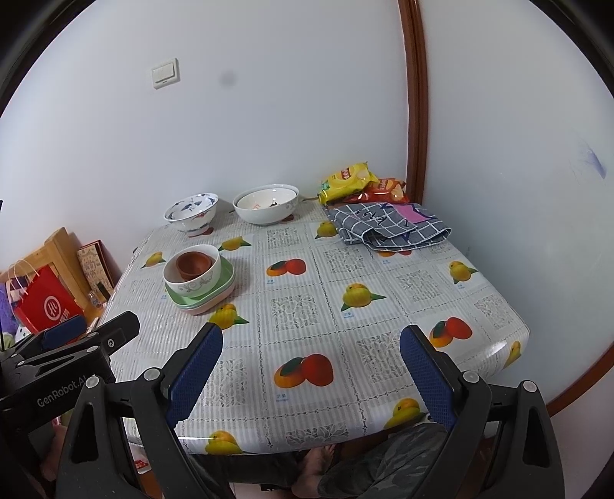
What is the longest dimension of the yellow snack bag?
That's around 0.169 m.
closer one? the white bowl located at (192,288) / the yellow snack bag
The white bowl is closer.
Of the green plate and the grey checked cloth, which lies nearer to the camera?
That's the green plate.
